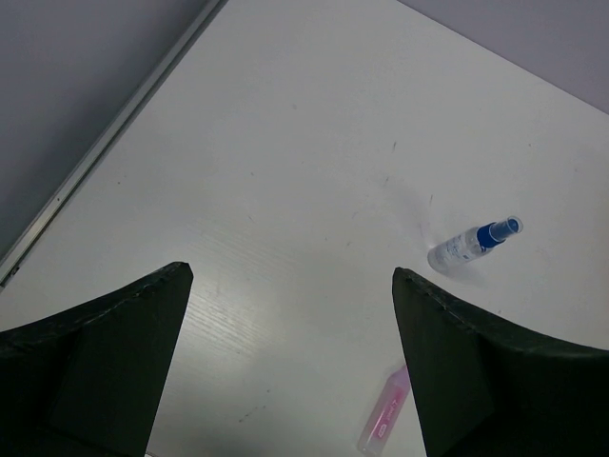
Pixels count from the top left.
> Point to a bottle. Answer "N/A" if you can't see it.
[473, 244]
